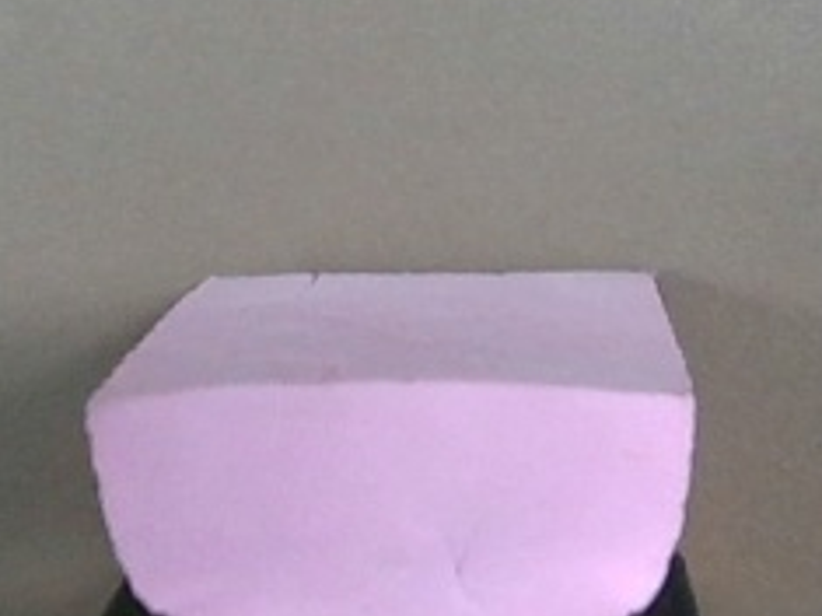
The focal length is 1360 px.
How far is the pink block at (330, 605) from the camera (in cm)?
14.2
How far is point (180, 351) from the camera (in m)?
0.15
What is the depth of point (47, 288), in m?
0.20
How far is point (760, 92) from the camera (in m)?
0.20
